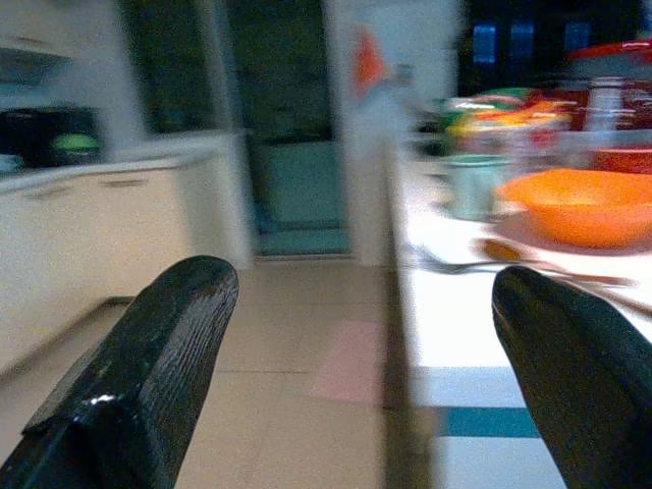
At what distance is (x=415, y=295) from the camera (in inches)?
14.82

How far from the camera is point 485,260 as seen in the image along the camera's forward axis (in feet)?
1.411

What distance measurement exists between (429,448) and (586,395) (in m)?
0.319

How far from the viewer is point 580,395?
7.0 centimetres

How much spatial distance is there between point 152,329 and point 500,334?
0.078 metres

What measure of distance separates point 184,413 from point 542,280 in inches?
3.00

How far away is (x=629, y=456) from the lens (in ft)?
0.198

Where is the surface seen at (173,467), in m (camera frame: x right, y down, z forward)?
(-0.027, 0.039, 0.072)

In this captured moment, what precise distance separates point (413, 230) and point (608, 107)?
35.9 cm

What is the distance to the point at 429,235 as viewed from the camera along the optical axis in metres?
0.524

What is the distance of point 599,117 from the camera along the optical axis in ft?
2.014

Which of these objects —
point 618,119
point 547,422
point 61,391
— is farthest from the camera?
point 618,119

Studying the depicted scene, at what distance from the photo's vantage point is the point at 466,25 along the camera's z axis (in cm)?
81.9

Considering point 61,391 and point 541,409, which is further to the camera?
point 541,409

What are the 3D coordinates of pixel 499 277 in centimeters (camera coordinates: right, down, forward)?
(4.2, 0.8, 10.3)

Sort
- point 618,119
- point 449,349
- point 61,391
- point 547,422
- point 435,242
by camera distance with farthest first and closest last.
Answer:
point 618,119, point 435,242, point 449,349, point 547,422, point 61,391

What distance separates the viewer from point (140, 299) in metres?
0.075

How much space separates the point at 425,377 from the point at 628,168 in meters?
0.429

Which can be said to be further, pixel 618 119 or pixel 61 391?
pixel 618 119

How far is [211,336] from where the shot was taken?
86 millimetres

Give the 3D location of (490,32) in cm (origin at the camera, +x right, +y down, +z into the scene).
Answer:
(30.8, -41.2, 79.7)

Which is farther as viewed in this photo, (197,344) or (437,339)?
(437,339)
